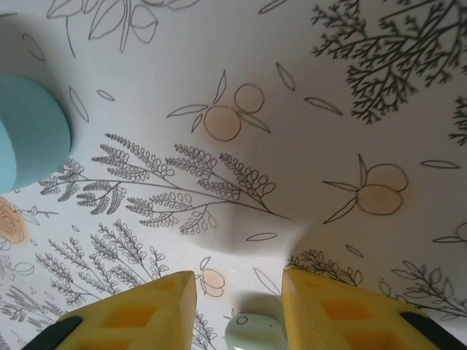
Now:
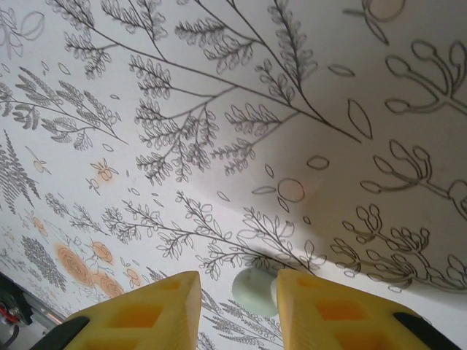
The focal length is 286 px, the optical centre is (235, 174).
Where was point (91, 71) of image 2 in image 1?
[71, 302]
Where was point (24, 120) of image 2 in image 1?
[11, 314]
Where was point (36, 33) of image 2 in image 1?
[27, 272]
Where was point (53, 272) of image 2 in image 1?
out of view
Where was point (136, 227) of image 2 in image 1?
out of view
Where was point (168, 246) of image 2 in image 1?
out of view
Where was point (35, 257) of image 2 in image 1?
out of view
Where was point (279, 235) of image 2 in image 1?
out of view
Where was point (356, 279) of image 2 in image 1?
out of view
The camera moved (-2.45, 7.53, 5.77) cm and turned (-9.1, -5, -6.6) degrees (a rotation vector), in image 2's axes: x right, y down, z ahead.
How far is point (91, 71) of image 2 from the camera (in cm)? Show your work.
In image 1: (71, 302)
Lens distortion: small
With the camera's turn undone = (71, 302) rotated by (9.1, 5, 6.6) degrees = (100, 230)
Disparity in y = 230 - 71 = 159 px
Pixels from centre = 230 - 174 = 56 px
Depth = (focal length * move down - pixels from centre * move ahead) / disparity = (286 * 7.53 - 56 * 5.77) / 159 = (2153.58 - 323.12) / 159 = 1830.46 / 159 = 11.5 cm
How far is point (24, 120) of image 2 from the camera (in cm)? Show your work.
In image 1: (11, 314)
Lens distortion: small
With the camera's turn undone = (11, 314) rotated by (9.1, 5, 6.6) degrees = (49, 233)
Disparity in y = 233 - 120 = 113 px
Pixels from centre = 233 - 174 = 59 px
Depth = (focal length * move down - pixels from centre * move ahead) / disparity = (286 * 7.53 - 59 * 5.77) / 113 = (2153.58 - 340.43) / 113 = 1813.15 / 113 = 16.0 cm
